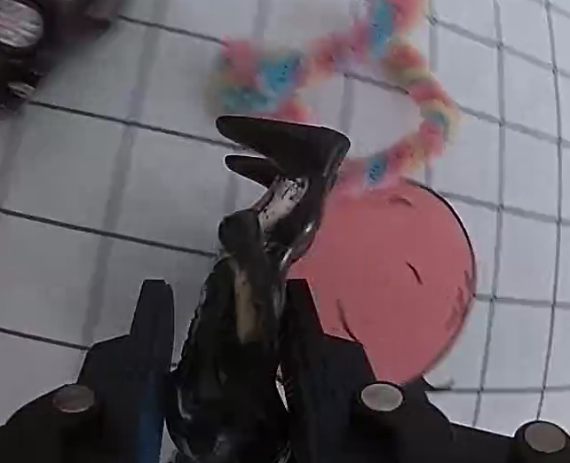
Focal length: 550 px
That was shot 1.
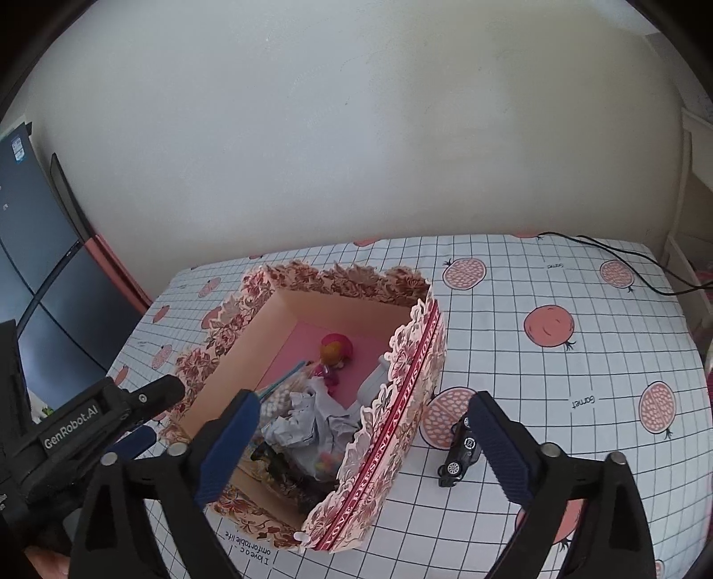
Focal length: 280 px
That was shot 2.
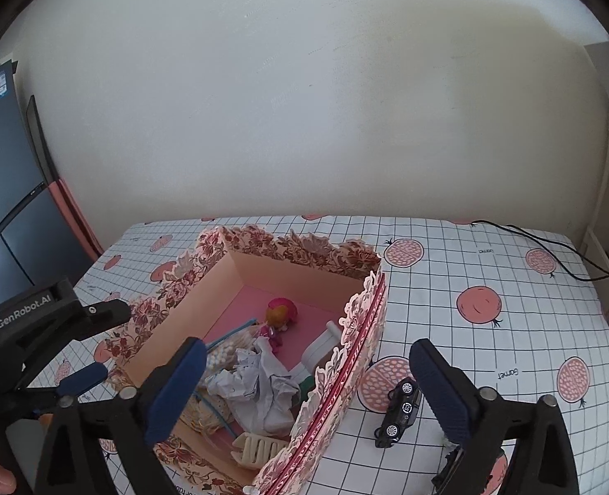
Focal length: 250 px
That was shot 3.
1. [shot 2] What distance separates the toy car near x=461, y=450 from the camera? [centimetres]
20.0 centimeters
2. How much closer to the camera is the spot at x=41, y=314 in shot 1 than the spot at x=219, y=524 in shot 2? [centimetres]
9.3 centimeters
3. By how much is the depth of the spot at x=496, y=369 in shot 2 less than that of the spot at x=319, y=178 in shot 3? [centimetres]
25.4 centimeters
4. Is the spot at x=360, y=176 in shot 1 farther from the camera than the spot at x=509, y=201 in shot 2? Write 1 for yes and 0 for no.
0
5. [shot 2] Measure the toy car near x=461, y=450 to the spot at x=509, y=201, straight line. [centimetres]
41.1 centimeters
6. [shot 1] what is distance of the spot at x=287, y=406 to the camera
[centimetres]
10.0 centimeters
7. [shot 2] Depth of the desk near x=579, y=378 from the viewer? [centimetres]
22.1 centimeters
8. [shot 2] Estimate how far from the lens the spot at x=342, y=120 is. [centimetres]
38.6 centimeters
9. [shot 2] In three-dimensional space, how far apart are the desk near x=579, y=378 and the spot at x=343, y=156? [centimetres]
49.7 centimeters
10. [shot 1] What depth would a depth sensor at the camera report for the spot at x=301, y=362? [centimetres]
9.5 centimeters
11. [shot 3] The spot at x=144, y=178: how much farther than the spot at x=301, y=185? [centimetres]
16.7 centimeters
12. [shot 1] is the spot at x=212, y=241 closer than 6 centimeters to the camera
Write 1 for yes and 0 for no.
0
